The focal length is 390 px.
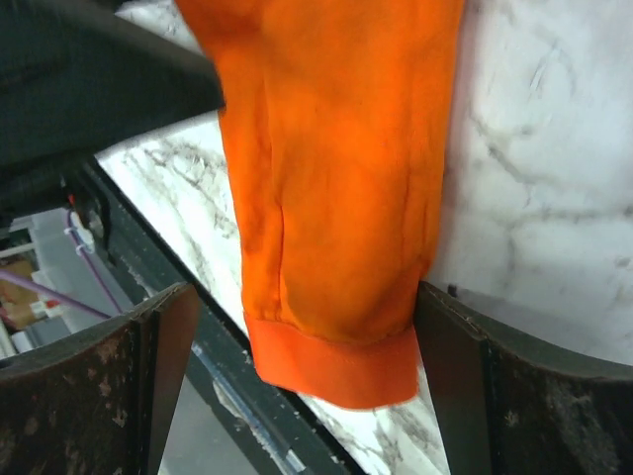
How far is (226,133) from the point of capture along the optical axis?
0.525 ft

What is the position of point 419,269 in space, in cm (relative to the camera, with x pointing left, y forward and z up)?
(-3.5, 13.5, -1.0)

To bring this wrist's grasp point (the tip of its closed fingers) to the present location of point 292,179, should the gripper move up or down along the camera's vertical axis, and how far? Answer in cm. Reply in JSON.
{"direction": "up", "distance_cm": 4.2}

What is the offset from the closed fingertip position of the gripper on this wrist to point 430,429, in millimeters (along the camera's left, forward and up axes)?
(-56, 25, -66)

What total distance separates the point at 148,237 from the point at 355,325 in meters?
0.265

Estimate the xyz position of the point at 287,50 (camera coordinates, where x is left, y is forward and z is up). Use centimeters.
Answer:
(1.1, 13.1, 6.4)

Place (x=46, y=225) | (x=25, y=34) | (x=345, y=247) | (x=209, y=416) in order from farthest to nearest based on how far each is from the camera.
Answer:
(x=46, y=225), (x=209, y=416), (x=345, y=247), (x=25, y=34)

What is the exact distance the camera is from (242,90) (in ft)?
0.487

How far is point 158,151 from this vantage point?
268mm

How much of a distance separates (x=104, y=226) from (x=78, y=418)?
36.7 cm

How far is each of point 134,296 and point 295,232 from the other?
334 mm

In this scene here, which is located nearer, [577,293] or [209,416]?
[577,293]

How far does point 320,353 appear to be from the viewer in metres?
0.151

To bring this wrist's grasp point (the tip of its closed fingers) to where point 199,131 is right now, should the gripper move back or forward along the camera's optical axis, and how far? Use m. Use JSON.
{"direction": "forward", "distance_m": 0.074}

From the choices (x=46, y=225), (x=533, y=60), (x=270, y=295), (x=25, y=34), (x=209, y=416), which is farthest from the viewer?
(x=46, y=225)

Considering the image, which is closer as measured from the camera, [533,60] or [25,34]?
[25,34]

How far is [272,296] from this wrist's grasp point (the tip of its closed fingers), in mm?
22

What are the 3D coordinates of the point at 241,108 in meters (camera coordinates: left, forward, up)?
(0.030, 0.151, 0.051)

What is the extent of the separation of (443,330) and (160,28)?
219mm

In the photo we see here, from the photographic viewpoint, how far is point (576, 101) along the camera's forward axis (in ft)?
0.320

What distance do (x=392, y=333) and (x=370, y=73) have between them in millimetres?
88

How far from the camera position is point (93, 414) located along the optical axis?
0.080m

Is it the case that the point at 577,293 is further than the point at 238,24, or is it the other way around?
the point at 238,24

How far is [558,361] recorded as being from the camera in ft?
0.234

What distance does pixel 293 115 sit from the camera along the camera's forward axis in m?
0.136

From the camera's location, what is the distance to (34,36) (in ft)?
0.263

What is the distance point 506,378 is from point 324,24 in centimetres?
10.9
